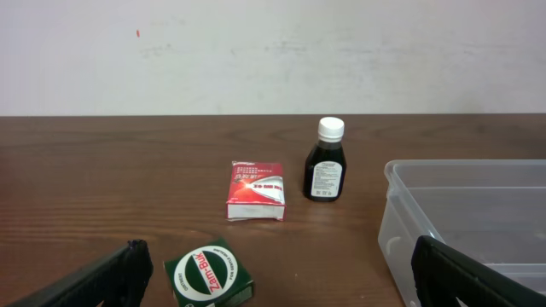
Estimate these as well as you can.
<question>Where is the container near (467, 201) relative to the small dark bottle in the image, left or right?
A. left
B. right</question>
<answer>B</answer>
<question>Given that the green box near (211, 280) won't move, must the white cap near (330, 124) go left or right to reach it?
A. left
B. right</question>
<answer>A</answer>
<question>Can you confirm whether the white cap near (330, 124) is wider than 1.2 cm?
A. Yes
B. No</question>
<answer>A</answer>
